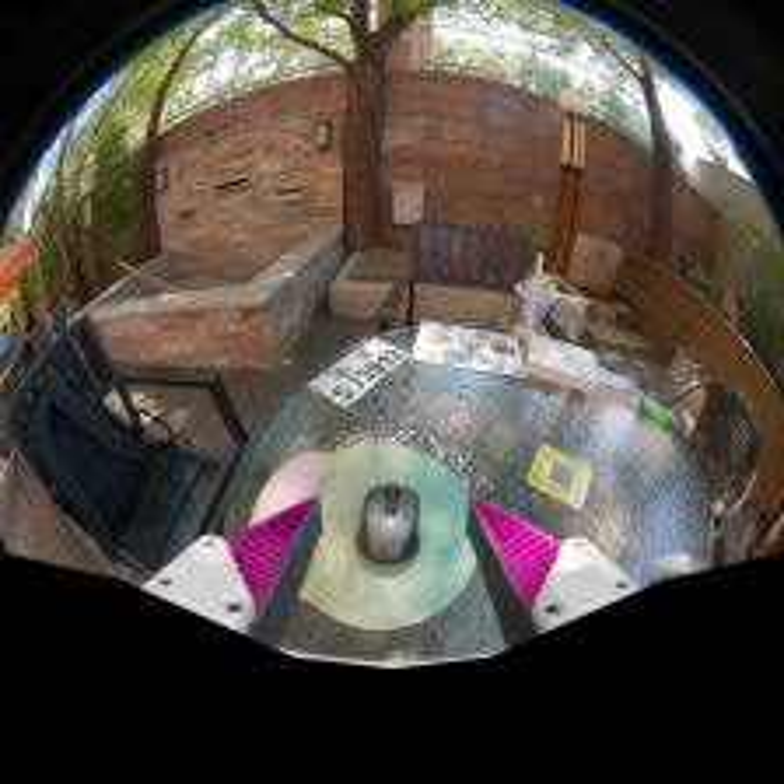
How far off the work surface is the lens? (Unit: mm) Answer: 309
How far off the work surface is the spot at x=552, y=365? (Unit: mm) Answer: 29
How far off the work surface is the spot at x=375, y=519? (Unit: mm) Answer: 41
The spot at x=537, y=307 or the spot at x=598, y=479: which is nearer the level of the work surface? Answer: spot at x=598, y=479
